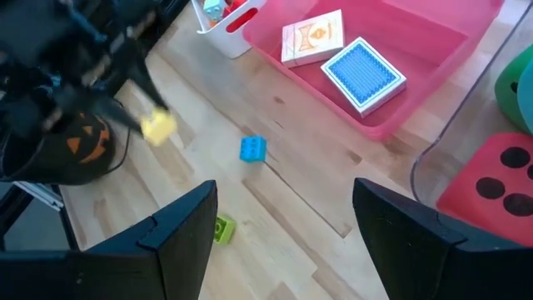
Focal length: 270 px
the blue block located at (x=252, y=149) side relative to gripper (left/right): left
